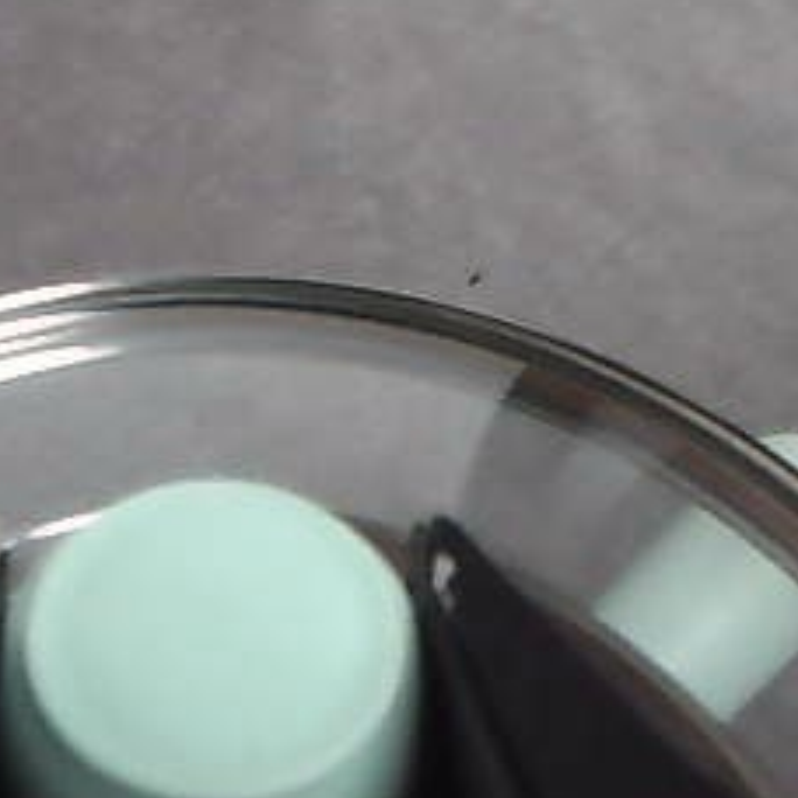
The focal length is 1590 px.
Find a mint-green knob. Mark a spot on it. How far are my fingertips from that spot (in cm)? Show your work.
Where the fingertips would meet: pixel (224, 586), depth ≈ 12.3 cm
Mint-green knob: pixel (211, 656), depth ≈ 10.8 cm
Forward = object depth - fingertip depth = 10.8 - 12.3 = -1.5 cm
Right of the fingertips ≈ -0.1 cm
Down from the fingertips ≈ 0.1 cm
Total distance = √(forward² + right² + down²) = √((-1.5)² + (-0.1)² + 0.1²) = 1.5 cm
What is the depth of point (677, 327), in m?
0.50
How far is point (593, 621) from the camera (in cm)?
17.0
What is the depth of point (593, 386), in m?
0.18
